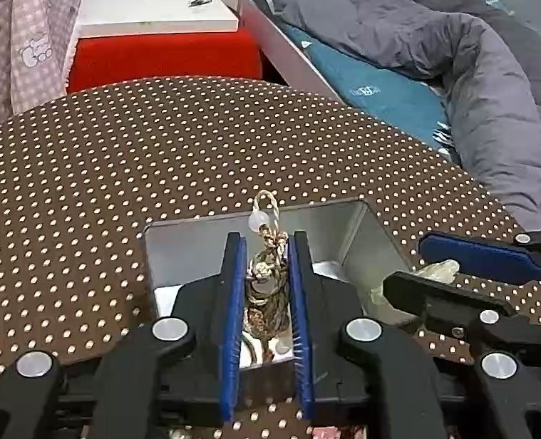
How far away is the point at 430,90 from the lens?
1.197 metres

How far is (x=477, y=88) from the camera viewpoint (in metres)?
0.910

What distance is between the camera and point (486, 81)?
2.933 feet

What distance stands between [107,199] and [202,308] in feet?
0.876

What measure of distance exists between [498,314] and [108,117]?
0.372 meters

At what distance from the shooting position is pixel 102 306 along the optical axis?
0.266 meters

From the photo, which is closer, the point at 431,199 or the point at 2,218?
the point at 2,218

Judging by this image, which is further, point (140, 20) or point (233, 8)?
point (233, 8)

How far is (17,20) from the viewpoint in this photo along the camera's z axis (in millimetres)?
714

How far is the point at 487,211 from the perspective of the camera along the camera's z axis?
402 mm

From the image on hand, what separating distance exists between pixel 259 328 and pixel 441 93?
125.5 centimetres

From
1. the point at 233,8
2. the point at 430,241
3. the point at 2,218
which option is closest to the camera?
the point at 430,241

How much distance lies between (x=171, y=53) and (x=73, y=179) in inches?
44.63

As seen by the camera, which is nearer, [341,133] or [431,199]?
[431,199]

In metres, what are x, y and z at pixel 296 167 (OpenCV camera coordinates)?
(0.023, -0.047, 0.398)

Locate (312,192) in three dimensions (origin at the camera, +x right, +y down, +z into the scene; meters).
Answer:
(0.036, -0.023, 0.378)

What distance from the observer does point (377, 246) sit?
27.3cm

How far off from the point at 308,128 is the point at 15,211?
29.1 cm

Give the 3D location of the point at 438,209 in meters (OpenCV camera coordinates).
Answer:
(0.157, -0.006, 0.393)

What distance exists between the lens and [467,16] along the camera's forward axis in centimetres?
98.5

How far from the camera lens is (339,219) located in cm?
28.8

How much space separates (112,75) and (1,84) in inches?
21.04

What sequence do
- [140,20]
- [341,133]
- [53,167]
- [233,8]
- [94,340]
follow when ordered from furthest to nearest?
[233,8] → [140,20] → [341,133] → [53,167] → [94,340]
